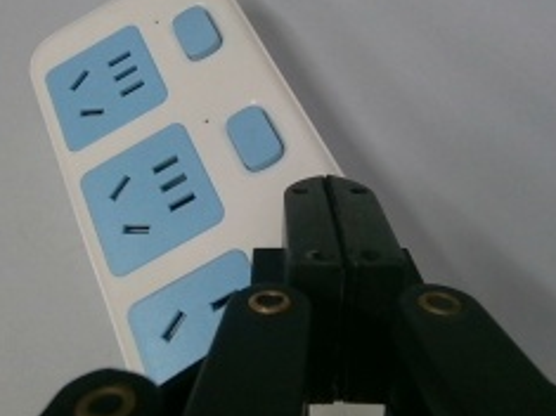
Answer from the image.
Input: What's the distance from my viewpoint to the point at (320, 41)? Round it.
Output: 18 cm.
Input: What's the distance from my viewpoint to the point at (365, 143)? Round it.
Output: 16 cm.
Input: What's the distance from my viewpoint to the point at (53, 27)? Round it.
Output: 21 cm.
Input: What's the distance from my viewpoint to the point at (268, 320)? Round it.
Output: 7 cm.
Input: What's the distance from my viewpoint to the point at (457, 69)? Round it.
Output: 16 cm.
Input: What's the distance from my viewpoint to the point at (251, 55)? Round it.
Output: 15 cm.
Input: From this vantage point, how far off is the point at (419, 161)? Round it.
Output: 16 cm.
